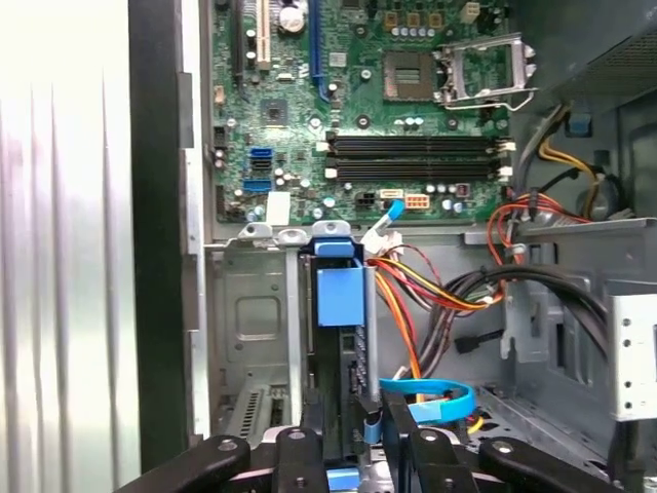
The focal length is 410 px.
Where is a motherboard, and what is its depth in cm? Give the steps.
Pixel: (343, 118)
Edge pixels: (214, 112), (507, 112)
Apparent size = 507 - 214 = 293 px
Actual size ~ 24.5 cm
Depth = focal length * actual size / apparent size = 410 * 24.5 / 293 = 34.3 cm
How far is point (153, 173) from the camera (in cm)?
16.5
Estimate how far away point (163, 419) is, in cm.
16.4
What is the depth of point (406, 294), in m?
0.342
